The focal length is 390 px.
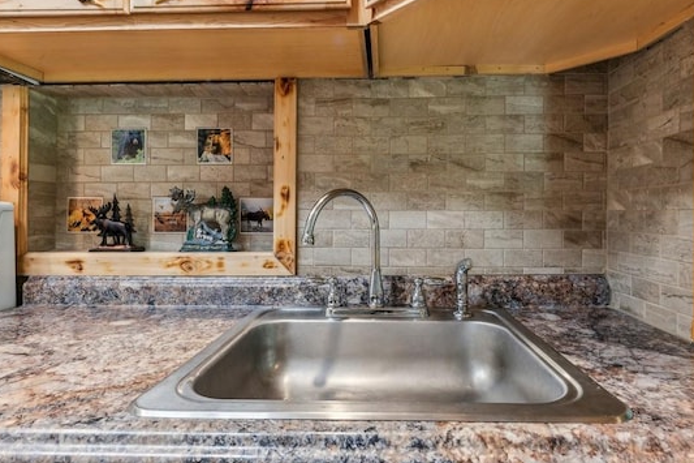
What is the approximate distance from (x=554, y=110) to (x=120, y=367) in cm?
128

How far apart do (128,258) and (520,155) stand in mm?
1251

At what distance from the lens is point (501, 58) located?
1077mm

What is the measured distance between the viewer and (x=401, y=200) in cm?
121

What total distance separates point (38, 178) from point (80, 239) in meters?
0.23

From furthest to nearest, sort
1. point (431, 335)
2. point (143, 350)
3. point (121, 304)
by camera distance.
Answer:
1. point (121, 304)
2. point (431, 335)
3. point (143, 350)

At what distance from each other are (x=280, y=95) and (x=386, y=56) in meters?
0.35

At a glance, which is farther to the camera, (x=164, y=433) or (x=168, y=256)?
(x=168, y=256)

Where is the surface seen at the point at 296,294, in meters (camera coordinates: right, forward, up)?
(-0.15, 1.19, -0.19)

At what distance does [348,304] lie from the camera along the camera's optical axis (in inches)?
46.3

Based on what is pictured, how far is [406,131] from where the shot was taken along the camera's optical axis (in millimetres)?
1198

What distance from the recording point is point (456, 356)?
1.03m

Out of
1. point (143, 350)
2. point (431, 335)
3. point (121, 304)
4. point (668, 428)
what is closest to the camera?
point (668, 428)

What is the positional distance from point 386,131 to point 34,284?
1.18 m

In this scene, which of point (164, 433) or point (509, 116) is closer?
point (164, 433)

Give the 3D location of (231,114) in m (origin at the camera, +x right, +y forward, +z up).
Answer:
(-0.39, 1.33, 0.40)

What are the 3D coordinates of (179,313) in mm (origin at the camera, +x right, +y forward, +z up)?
(-473, 1145, -231)

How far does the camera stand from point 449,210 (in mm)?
1193

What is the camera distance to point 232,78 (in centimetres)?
122

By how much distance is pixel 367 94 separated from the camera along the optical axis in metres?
1.20

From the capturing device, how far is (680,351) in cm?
79

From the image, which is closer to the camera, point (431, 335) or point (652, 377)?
point (652, 377)

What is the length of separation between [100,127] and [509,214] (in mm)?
1383
